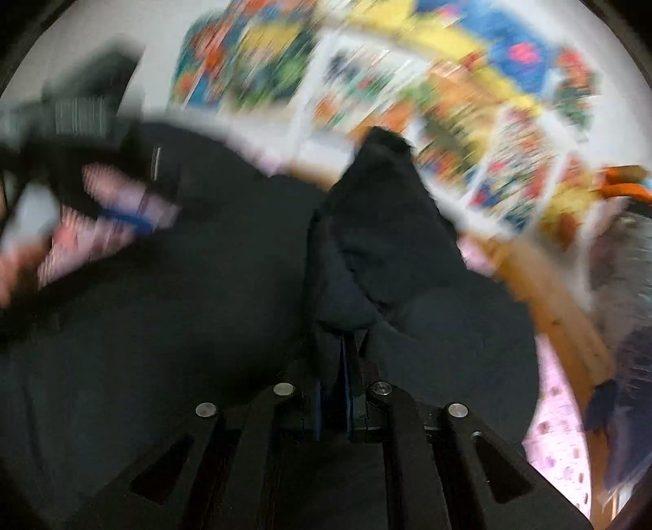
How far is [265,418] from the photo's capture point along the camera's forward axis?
0.06 metres

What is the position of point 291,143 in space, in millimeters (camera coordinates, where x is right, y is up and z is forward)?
(-101, 368, 634)

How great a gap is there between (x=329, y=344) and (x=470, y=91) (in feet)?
2.48

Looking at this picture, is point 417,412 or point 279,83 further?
point 279,83

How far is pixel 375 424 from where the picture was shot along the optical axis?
2.56 inches

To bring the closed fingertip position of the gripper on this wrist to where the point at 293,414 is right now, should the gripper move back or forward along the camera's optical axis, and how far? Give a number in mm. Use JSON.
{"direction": "back", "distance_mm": 60}

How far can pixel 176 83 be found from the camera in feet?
1.73

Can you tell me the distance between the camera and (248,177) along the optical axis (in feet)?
1.23

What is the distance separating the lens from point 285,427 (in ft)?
0.21

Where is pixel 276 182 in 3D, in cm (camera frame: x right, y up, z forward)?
(-8.5, 15.4, 39.3)

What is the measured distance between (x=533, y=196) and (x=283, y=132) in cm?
80.9

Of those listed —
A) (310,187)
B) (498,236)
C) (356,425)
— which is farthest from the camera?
(498,236)

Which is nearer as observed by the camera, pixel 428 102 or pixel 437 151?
pixel 428 102

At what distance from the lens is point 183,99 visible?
0.56 m

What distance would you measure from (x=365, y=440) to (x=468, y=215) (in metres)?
0.78

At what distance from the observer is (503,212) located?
2.128 feet

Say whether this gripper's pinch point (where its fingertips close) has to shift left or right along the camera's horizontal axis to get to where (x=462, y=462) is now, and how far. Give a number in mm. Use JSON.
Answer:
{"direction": "right", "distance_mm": 33}

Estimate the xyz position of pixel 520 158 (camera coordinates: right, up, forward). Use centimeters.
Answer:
(58.8, 35.7, 54.1)

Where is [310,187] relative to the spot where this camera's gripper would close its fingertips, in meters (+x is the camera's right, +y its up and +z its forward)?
(-0.031, 0.187, 0.285)

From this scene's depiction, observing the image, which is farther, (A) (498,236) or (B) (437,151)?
(A) (498,236)

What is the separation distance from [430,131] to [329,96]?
289 mm

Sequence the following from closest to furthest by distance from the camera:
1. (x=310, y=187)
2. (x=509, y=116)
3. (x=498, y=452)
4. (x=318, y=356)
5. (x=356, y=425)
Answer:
(x=498, y=452) → (x=356, y=425) → (x=318, y=356) → (x=310, y=187) → (x=509, y=116)

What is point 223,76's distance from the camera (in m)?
0.52

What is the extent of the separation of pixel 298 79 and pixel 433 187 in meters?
0.49

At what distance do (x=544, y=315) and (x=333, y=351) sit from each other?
0.66 meters

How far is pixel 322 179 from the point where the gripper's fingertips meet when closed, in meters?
0.64

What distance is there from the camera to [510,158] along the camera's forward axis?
1.809 ft
